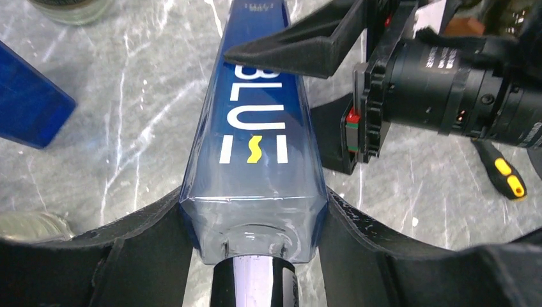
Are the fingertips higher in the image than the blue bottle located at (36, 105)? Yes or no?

No.

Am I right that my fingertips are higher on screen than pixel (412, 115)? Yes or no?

No.

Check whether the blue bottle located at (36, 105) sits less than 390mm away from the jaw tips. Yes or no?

Yes.

